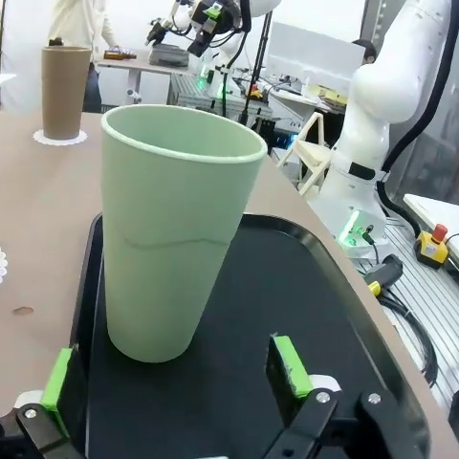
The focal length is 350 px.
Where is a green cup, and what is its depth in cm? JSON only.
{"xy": [176, 229], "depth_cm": 15.5}
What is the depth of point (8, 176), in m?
0.436
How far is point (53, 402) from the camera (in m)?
0.095
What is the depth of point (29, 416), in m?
0.087
